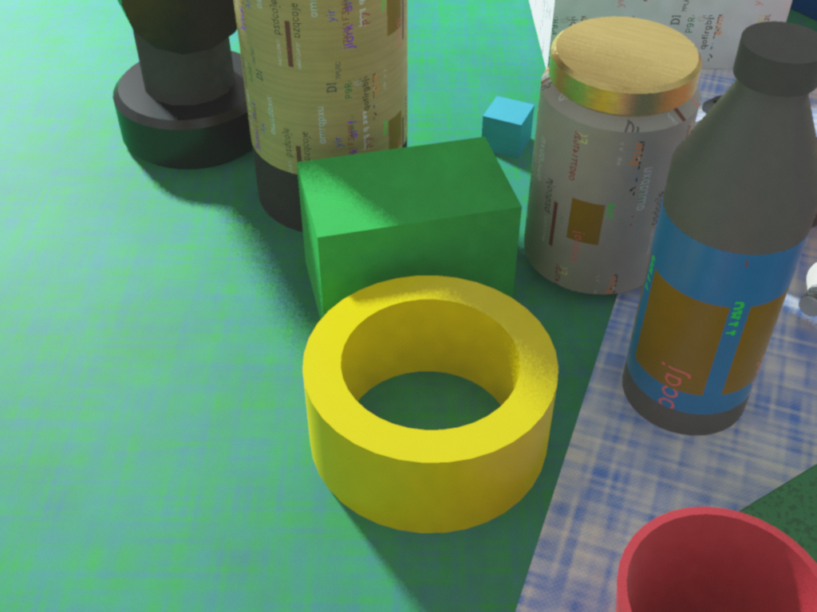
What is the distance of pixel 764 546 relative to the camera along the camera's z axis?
32.6 cm

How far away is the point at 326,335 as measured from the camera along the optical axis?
428 millimetres

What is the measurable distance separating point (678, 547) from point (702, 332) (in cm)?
10.4

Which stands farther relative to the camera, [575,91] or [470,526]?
[575,91]

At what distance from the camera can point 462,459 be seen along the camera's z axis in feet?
1.246

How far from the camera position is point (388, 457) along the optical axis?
15.00 inches

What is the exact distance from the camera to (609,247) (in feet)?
1.598

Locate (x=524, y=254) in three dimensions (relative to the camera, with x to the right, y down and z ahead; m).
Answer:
(0.064, -0.028, 0.541)

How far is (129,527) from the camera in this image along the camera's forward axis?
413 millimetres

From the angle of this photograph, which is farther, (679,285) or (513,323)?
(513,323)

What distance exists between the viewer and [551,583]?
1.294ft

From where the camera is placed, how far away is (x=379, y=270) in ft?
1.544

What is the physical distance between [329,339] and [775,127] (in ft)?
0.647

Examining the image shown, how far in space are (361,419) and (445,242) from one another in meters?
0.112

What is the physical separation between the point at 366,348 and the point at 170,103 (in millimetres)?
230

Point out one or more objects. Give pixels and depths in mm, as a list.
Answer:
- block (508, 126): 594 mm

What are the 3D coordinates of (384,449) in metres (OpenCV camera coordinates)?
(-0.009, 0.056, 0.383)
